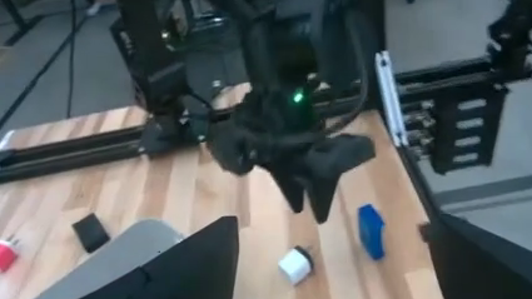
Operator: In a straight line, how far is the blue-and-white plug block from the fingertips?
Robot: 35.5 centimeters
